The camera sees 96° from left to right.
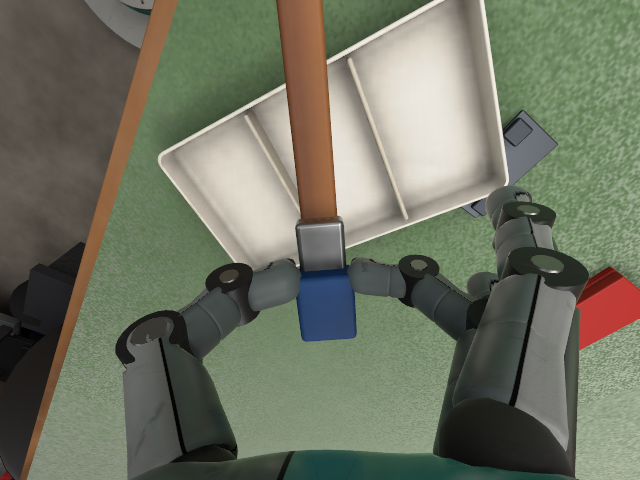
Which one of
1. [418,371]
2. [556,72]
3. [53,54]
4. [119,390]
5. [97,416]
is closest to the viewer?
[556,72]

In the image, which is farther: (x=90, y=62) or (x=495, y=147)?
(x=90, y=62)

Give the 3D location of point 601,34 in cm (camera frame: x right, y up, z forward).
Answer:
(20.6, 15.1, 21.3)

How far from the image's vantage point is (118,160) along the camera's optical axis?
0.272 metres

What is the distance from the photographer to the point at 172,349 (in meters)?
0.075

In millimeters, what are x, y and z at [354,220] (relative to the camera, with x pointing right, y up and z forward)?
(35, 20, 295)

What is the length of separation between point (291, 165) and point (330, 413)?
0.450 metres

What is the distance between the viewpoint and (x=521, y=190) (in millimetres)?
100

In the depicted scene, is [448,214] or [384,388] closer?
[448,214]

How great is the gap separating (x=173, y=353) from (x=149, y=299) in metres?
0.350

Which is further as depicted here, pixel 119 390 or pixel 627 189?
pixel 119 390

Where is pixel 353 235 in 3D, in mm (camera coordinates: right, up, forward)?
(34, 4, 290)

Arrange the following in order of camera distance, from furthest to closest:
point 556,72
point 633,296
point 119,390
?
point 119,390 > point 633,296 > point 556,72

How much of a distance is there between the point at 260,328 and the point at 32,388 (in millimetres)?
1030

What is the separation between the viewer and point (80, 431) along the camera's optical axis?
1.871 feet

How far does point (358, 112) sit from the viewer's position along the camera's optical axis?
24.1 cm

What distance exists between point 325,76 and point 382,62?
159 millimetres

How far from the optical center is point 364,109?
0.218 metres

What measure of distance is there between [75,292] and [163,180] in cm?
21.7

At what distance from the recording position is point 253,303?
99 millimetres

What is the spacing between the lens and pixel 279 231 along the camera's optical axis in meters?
0.305

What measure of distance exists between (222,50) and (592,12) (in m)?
0.270

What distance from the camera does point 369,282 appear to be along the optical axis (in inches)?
3.95
